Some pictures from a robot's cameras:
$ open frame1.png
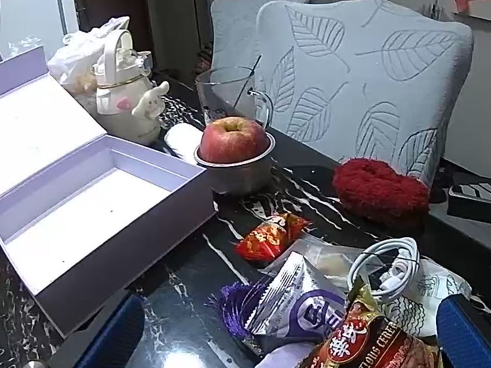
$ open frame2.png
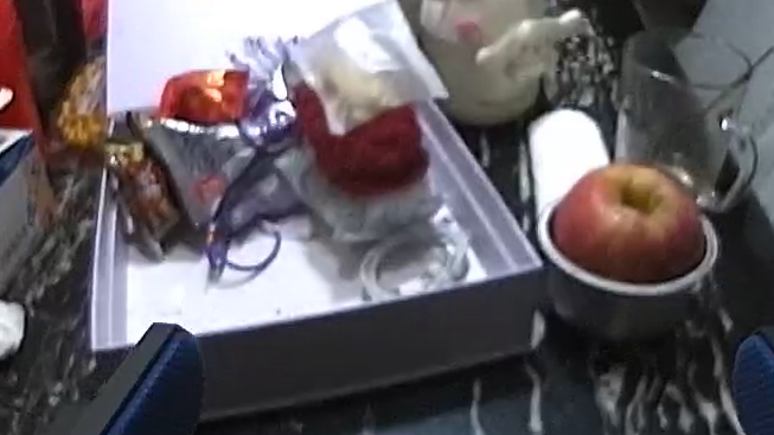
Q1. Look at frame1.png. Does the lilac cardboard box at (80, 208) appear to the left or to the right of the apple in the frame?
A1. Left.

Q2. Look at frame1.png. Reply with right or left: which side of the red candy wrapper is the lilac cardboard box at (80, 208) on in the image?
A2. Left.

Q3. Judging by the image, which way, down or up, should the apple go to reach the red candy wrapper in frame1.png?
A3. Down.

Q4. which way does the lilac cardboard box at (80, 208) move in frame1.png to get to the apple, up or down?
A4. Up.

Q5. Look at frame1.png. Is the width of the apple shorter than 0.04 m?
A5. No.

